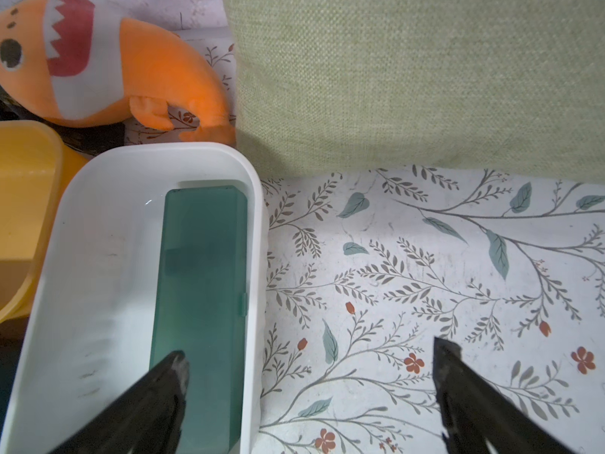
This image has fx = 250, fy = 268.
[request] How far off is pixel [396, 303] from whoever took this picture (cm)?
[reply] ~21.9cm.
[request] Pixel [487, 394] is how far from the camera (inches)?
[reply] ~2.7in.
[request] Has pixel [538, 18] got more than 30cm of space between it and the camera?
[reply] No.
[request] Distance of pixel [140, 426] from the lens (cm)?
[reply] ~7.4cm.
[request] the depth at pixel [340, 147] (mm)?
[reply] ~193mm.
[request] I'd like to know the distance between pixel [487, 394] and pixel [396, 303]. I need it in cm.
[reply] ~15.4cm.
